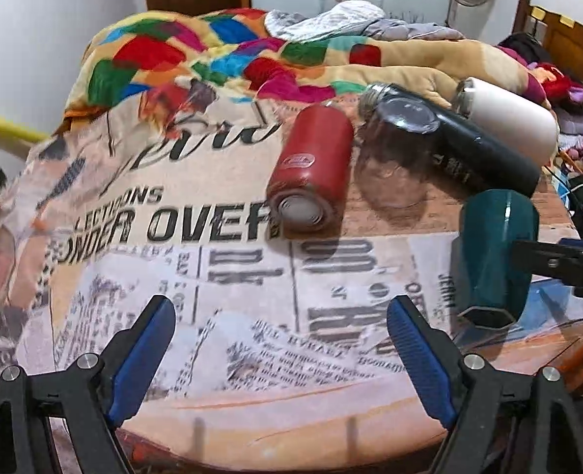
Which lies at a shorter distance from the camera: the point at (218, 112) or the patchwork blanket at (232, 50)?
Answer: The point at (218, 112).
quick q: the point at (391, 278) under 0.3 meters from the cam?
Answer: Yep.
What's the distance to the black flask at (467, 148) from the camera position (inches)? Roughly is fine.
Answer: 9 inches.
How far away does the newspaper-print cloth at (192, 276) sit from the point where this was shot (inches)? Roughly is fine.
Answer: 9 inches.
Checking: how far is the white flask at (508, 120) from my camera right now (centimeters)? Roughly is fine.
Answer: 25 centimeters.
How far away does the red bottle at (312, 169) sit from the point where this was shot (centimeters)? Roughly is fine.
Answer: 21 centimeters.
